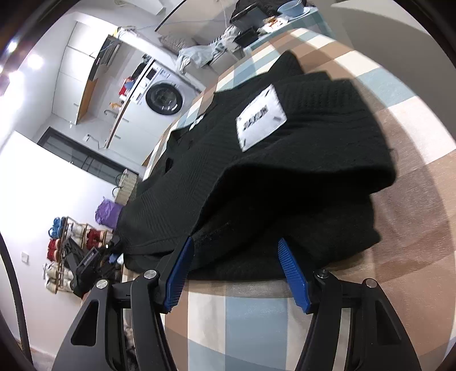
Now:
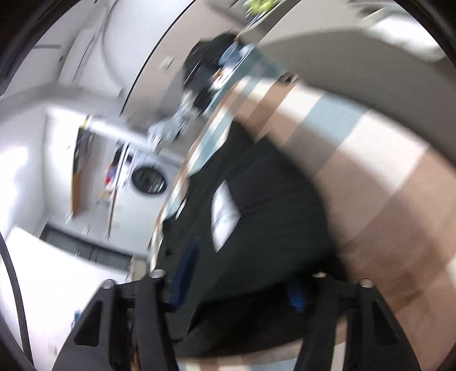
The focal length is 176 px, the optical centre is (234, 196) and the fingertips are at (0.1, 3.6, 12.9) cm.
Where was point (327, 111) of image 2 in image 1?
[382, 79]
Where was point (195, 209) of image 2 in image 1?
[213, 121]
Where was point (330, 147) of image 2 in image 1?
[377, 105]
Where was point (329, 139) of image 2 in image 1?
[377, 99]
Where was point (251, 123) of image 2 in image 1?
[302, 63]
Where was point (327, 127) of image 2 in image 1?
[378, 90]
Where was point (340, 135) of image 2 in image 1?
[388, 100]
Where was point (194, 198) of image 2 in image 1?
[214, 113]
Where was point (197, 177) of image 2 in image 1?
[225, 94]
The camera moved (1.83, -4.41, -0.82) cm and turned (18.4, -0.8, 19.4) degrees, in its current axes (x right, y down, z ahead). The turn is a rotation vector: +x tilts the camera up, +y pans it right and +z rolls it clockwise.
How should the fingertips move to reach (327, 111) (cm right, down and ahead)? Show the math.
In image 1: (382, 79)
Lens distortion: too large to triangulate
Depth by eye: about 15.4 cm
Right of the camera: about 10.1 cm
Down from the camera: about -9.1 cm
From the fingertips = (right, down, depth) - fingertips = (10.1, -9.1, 15.4) - (0.1, 3.6, 12.9) = (10.0, -12.7, 2.5) cm
Between the fingers? no
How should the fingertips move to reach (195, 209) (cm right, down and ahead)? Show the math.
In image 1: (213, 121)
Lens distortion: too large to triangulate
Depth by eye: about 31.8 cm
Right of the camera = (x - centre x) * depth / focal length = (195 - 234) * 31.8 / 176 = -7.0 cm
Down from the camera = (y - centre y) * depth / focal length = (209 - 196) * 31.8 / 176 = 2.3 cm
From the fingertips = (right, down, depth) - fingertips = (-7.0, 2.3, 31.8) - (0.1, 3.6, 12.9) = (-7.1, -1.3, 18.9) cm
Between the fingers? no
